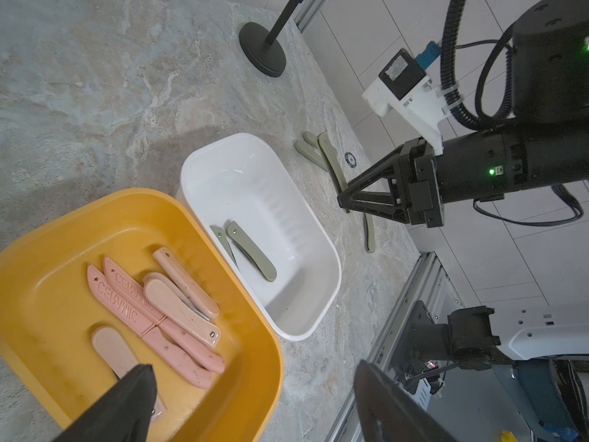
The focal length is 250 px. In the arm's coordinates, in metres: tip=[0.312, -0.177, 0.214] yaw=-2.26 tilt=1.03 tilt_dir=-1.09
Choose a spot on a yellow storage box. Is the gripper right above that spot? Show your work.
Yellow storage box: at (27, 245)
Where the gripper would land: (150, 359)
Error right in the picture ≈ -0.108 m
Error up in the picture ≈ 0.070 m
Picture right, in the arm's axes = (cos(yaw), sin(yaw)) = (cos(-2.26), sin(-2.26)) = (-0.636, -0.772)
Picture up, in the arm's axes = (-sin(yaw), cos(yaw)) = (0.772, -0.636)
Move = error right * picture right + error up * picture up = -0.108 * (-0.636, -0.772) + 0.070 * (0.772, -0.636) = (0.123, 0.039) m
Goal = tip + move = (0.312, -0.177) + (0.123, 0.039) = (0.435, -0.138) m
Distance to move = sqrt(0.123^2 + 0.039^2) = 0.129 m
Lined up (within 0.02 m)? 0.129 >= 0.02, so no
